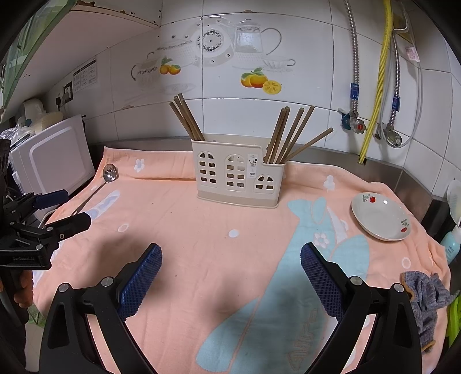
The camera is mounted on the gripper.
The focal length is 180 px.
### Quick check: width of the cream utensil holder located at (231, 170) (m)?
Just about 0.186 m.

### Report the depth value at the cream utensil holder located at (231, 170). Give it in m.
Maybe 0.355 m.

### What's the distance to the small white plate located at (381, 217) from the camera position (m)?
Looks like 0.326 m.

